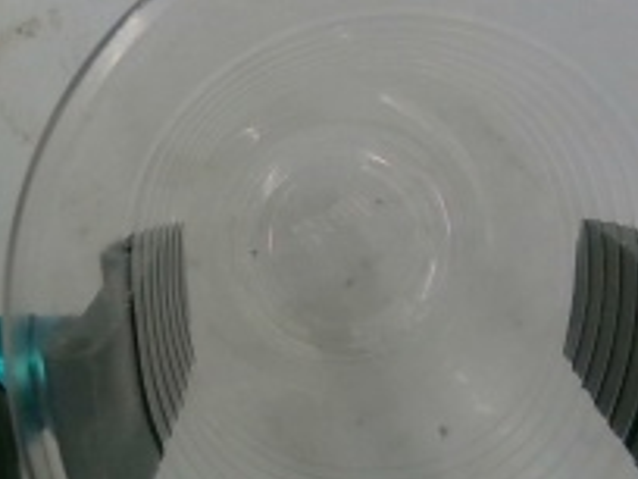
The image puts the surface at (345, 317) at a depth of 0.183 m.
The distance between the lens and the surface at (423, 361) is 0.179 m.
The distance of the surface at (517, 258) from the surface at (483, 377) is about 0.034 m.
Along the camera's viewing axis, the surface at (483, 377) is 0.177 m out.
From the lens, the surface at (517, 258) is about 0.187 m away.
The estimated depth of the surface at (455, 374) from the camera is 0.177 m.
